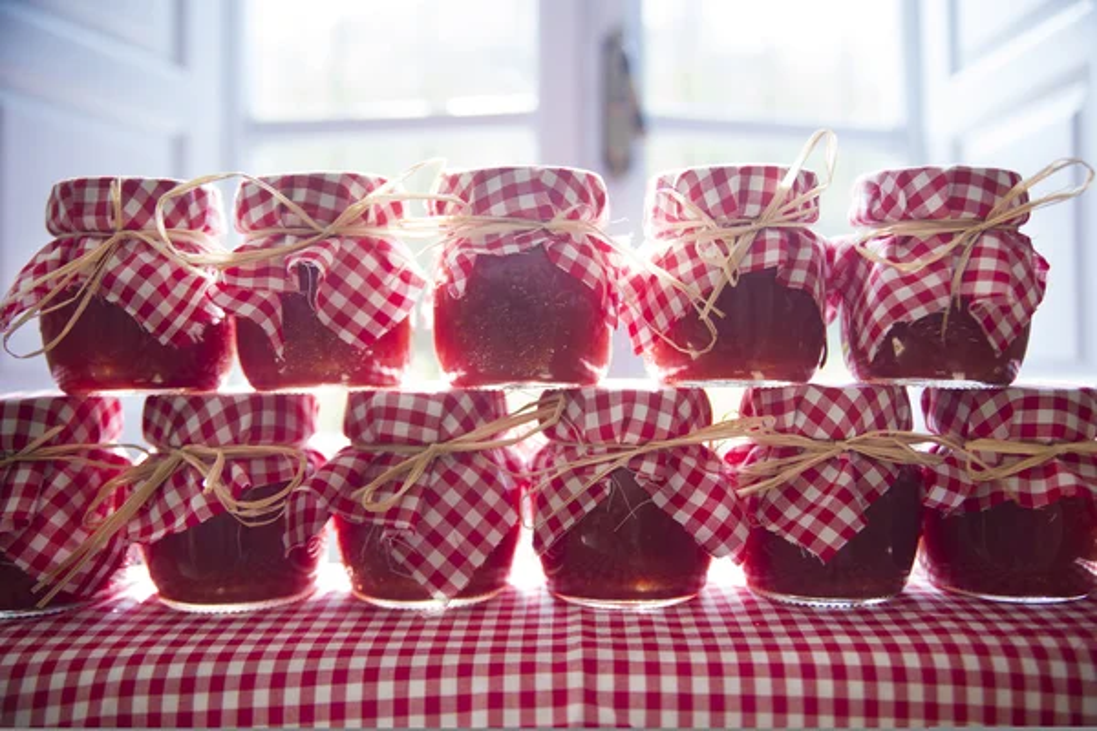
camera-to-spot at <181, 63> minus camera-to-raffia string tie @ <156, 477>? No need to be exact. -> Estimated 22 cm.
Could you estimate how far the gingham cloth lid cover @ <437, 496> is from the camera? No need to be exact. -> 49 cm or so.
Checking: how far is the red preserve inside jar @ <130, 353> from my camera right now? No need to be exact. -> Estimated at 50 cm.
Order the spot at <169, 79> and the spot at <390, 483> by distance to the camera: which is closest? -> The spot at <390, 483> is closer to the camera.
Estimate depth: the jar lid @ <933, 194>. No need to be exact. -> The depth is 49 cm.
